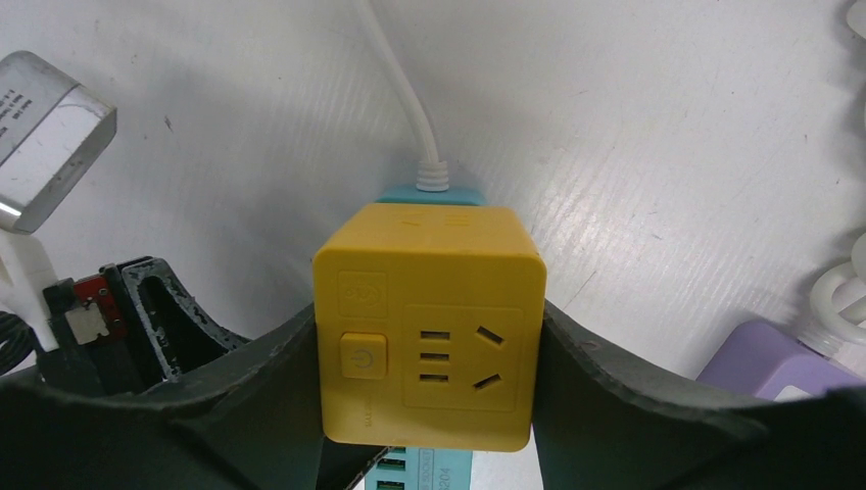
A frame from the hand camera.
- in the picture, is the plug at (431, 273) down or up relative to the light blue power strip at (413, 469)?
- Up.
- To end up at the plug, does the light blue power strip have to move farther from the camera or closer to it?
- Closer.
